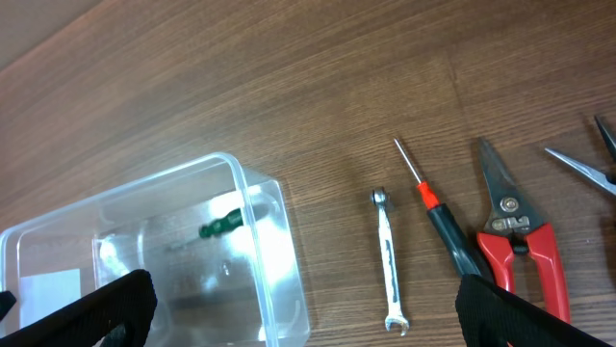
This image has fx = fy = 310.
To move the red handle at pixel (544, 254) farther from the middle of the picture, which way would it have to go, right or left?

right

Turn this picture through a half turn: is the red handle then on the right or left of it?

left

